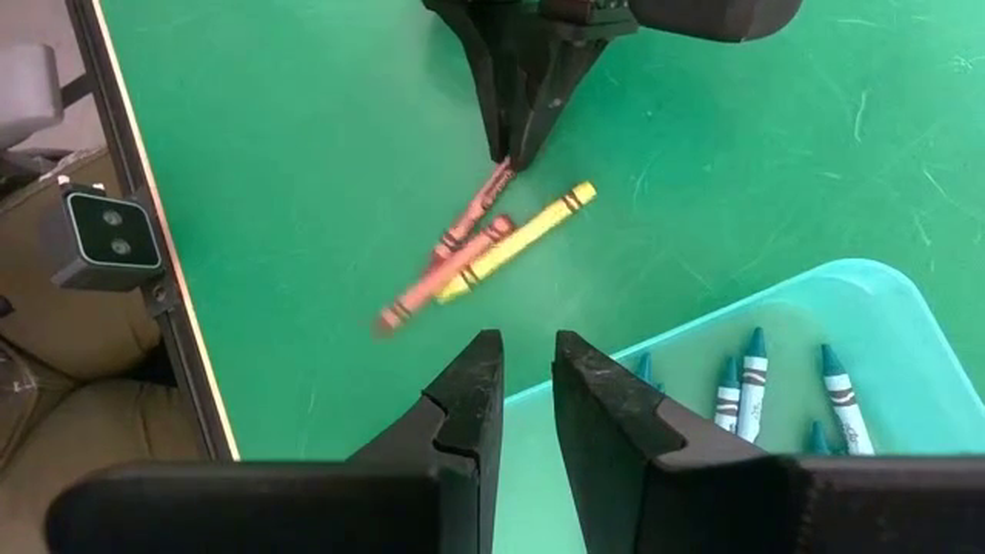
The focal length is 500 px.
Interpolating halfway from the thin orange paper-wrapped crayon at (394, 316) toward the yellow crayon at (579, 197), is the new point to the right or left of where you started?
right
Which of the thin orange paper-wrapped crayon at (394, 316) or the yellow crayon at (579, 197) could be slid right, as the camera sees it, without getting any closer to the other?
the yellow crayon
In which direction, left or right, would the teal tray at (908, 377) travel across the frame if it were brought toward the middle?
left
